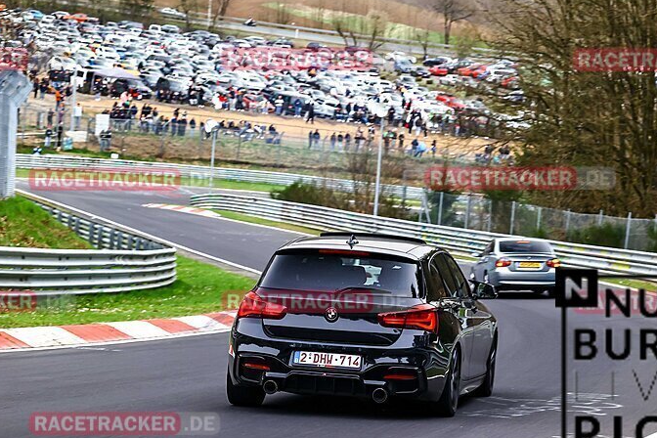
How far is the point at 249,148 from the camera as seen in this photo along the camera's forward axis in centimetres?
7147

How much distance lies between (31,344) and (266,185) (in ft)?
183

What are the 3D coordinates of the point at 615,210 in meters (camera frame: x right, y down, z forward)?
(10.33, -0.30, 42.03)

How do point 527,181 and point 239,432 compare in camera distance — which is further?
point 527,181

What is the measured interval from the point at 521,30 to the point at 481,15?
172cm

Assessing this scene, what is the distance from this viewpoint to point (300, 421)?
9.13 m

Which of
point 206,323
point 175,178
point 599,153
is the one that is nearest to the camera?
point 206,323

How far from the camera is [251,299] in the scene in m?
9.61

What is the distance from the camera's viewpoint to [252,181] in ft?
228

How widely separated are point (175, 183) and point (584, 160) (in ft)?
100

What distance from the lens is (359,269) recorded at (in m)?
9.67

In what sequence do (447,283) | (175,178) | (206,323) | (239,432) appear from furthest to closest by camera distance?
(175,178) > (206,323) > (447,283) > (239,432)

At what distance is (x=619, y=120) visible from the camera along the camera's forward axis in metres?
40.4

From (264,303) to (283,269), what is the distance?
0.35 metres

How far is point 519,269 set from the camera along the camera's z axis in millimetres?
26775

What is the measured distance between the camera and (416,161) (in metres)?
60.8

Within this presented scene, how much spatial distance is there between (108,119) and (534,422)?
200 feet

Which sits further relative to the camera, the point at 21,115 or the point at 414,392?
the point at 21,115

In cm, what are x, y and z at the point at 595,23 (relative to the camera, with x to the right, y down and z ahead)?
(914, -667, 3983)

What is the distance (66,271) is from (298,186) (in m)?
32.8

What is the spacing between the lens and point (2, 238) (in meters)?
23.8

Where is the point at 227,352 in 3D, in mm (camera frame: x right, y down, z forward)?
(-1285, 1695, 14812)
